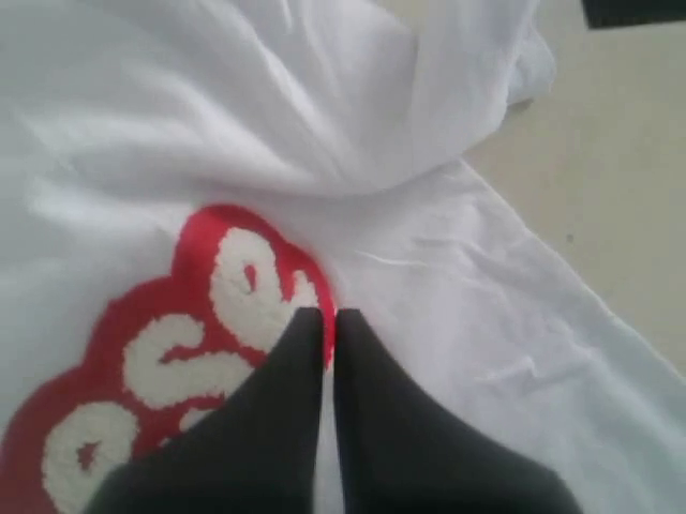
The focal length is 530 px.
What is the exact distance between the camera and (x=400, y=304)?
21.3 centimetres

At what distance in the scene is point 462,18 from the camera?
0.24m

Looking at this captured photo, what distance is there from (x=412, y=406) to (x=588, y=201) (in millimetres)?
217

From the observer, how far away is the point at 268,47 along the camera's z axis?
0.643ft

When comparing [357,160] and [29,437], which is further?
[357,160]

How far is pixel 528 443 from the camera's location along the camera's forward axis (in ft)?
0.75

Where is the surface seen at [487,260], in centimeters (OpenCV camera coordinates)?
(6.4, 1.2, 23.1)

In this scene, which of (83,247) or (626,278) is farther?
(626,278)

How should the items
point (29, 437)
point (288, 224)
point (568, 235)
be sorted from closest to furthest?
point (29, 437) → point (288, 224) → point (568, 235)

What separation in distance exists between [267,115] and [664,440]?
0.24 meters

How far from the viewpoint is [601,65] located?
0.28m

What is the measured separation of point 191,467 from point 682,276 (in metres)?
0.29

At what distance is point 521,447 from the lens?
22.7 centimetres

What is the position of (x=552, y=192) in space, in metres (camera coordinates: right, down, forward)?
(0.102, -0.020, 0.255)

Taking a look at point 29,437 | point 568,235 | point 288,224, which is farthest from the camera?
point 568,235

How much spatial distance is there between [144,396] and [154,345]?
16 millimetres

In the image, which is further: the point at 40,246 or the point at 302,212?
the point at 302,212

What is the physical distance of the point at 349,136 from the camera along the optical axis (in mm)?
211

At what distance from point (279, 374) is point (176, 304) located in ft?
0.26

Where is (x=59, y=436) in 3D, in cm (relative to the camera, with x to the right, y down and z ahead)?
(-8.3, 6.0, 15.7)

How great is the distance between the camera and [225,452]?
0.219ft

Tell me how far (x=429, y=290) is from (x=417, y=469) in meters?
0.16

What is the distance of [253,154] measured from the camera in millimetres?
193
